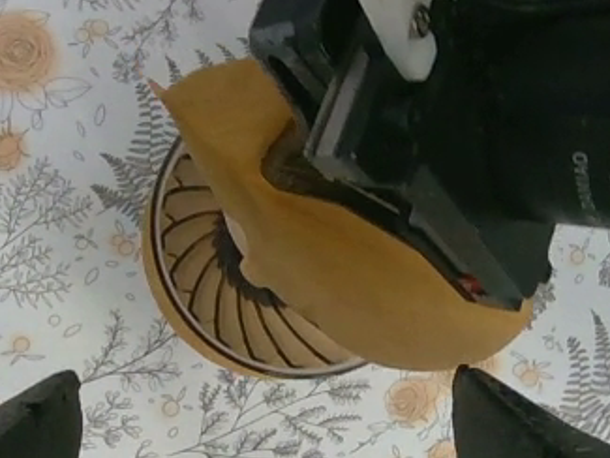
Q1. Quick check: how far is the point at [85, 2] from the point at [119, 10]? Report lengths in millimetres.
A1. 19 millimetres

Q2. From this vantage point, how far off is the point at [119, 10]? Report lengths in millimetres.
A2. 425 millimetres

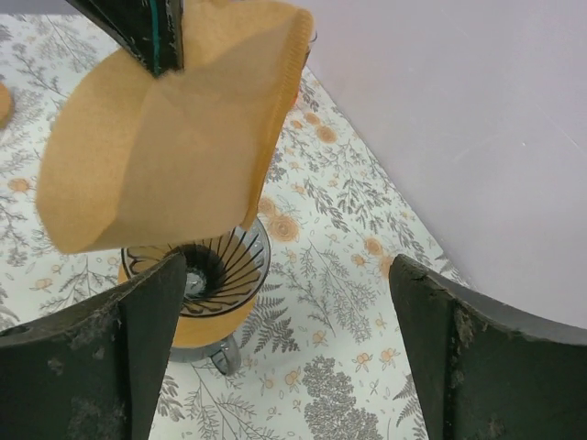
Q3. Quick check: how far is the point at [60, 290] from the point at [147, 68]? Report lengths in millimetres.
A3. 310 millimetres

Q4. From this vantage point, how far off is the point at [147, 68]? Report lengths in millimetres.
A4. 158 millimetres

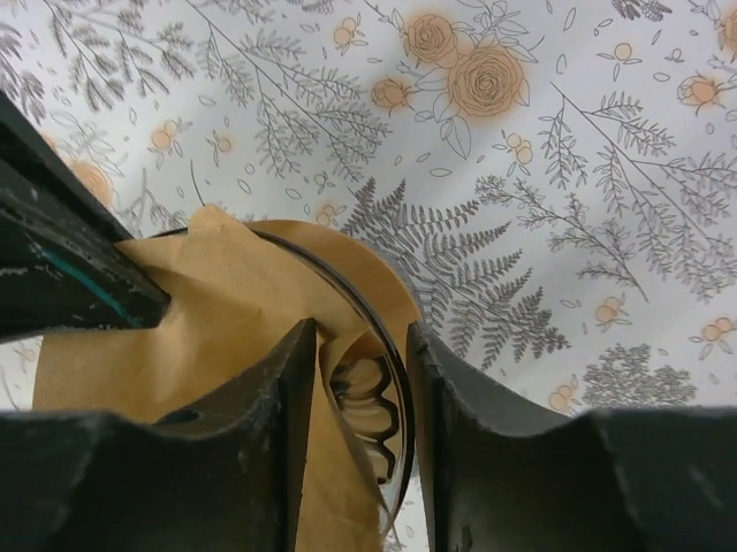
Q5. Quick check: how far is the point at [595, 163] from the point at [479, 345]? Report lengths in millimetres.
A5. 126 millimetres

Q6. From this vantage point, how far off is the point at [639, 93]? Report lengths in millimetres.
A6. 253 millimetres

